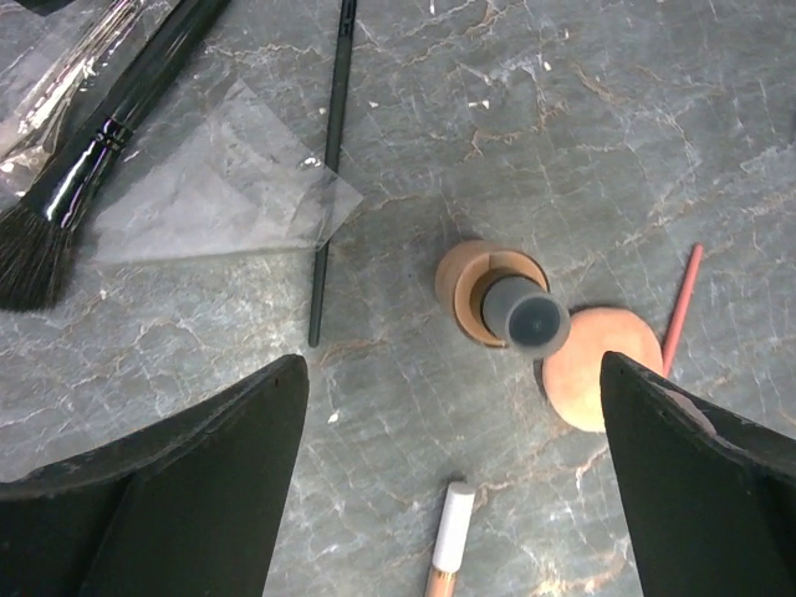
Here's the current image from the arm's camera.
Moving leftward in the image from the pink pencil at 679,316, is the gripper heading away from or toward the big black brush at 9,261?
Toward
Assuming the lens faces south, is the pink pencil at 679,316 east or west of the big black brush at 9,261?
West
